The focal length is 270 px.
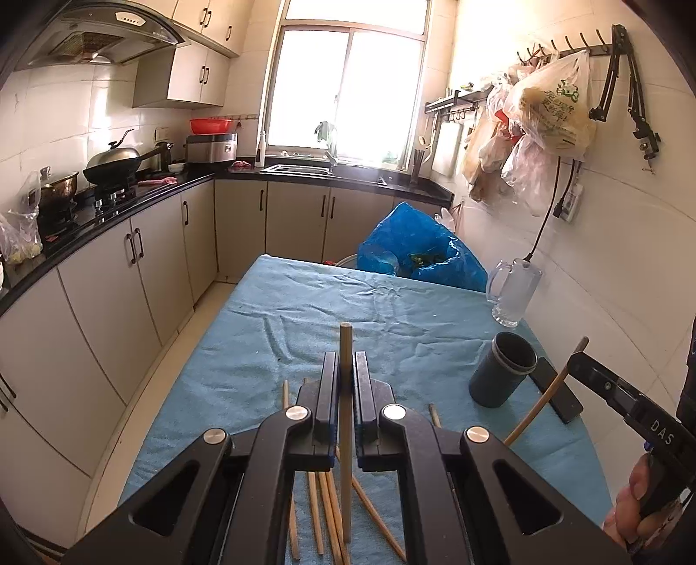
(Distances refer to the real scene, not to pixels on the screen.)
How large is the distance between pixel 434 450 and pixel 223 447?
60 millimetres

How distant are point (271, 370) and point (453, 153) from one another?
1561mm

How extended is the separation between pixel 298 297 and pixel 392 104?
1.883 metres

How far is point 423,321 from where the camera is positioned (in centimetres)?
52.5

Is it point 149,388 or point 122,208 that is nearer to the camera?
point 122,208

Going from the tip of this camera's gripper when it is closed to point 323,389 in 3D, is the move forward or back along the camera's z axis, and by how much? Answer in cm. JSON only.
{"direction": "back", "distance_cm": 3.7}

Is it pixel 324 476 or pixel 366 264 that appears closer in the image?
pixel 324 476

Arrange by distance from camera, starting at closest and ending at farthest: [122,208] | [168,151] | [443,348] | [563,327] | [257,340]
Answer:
[257,340]
[443,348]
[563,327]
[122,208]
[168,151]

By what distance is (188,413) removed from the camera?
0.267 m

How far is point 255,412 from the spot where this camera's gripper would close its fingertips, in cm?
23.5

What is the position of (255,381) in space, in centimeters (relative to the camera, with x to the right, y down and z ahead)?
(-12.5, 12.7, 33.9)

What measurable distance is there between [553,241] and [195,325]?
1.723 meters

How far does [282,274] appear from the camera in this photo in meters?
0.592

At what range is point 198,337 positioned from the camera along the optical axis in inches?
51.45

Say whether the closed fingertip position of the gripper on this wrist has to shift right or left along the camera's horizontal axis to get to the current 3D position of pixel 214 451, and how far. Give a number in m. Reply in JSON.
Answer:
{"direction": "left", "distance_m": 0.037}

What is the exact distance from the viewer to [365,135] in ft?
5.937

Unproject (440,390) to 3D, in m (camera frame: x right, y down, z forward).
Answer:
(0.149, 0.157, 0.377)

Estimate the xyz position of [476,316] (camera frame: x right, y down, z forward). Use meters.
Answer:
(0.307, 0.062, 0.571)

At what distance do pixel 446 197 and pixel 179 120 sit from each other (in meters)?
1.976

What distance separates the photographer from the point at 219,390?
313mm

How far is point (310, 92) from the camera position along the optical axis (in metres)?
1.640

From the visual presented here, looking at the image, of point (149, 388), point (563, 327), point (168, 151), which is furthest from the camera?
point (168, 151)

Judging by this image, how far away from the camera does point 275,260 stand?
2.106ft

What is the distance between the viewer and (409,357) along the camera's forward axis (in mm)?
432

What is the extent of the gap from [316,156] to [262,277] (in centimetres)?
168.2

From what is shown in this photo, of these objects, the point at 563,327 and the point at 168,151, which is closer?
the point at 563,327

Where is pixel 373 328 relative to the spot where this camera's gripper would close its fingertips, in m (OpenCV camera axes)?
(0.052, 0.035, 0.355)
